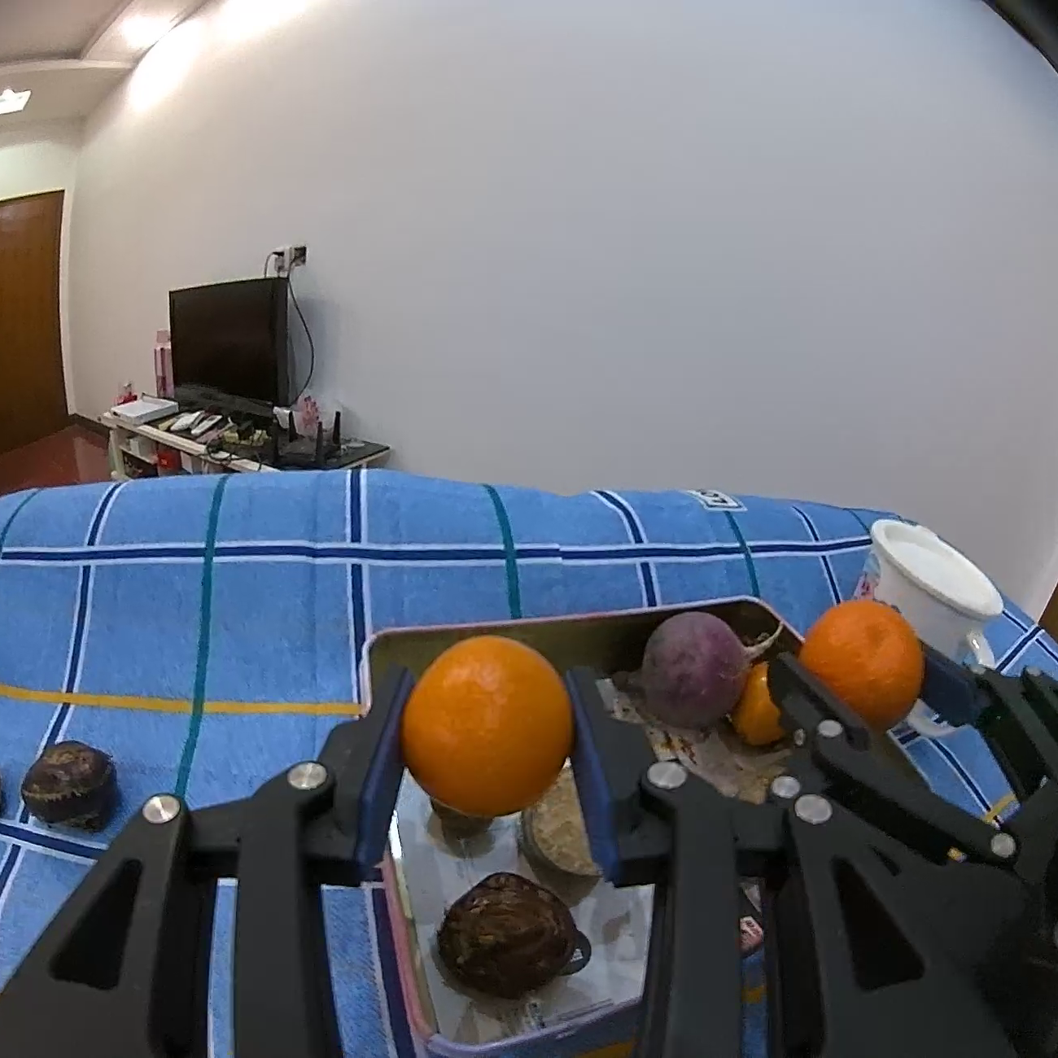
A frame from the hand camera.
### With the blue checked cloth at [136, 618] as reference, answer right or left: where is the smooth orange at [489, 714] in the image?
right

### Relative to the camera, is the blue checked cloth at [136, 618] closer or farther than the smooth orange at [489, 714]?
farther

### Please say whether the smooth orange at [489, 714] is narrow enough for gripper fingers that open to 1 cm. Write 1 for yes and 0 for no.
0

